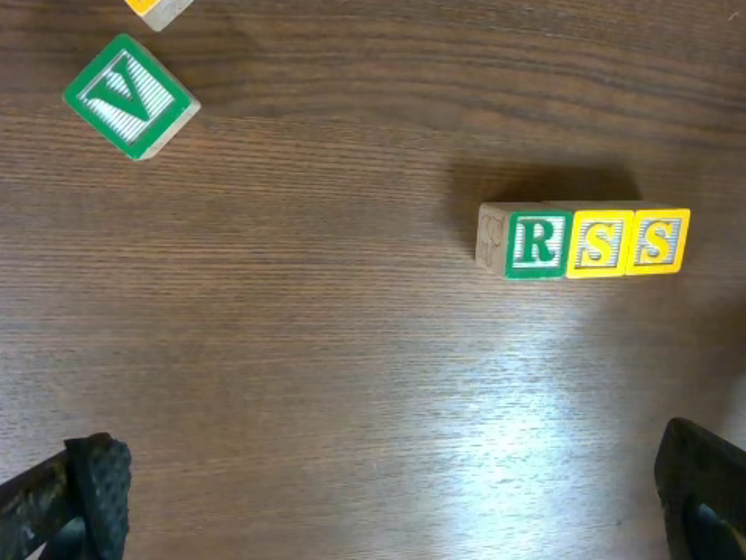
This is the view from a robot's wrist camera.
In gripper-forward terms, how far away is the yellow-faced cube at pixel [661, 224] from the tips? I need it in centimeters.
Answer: About 15 cm.
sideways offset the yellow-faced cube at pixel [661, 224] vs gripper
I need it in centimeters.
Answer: 13 cm right.
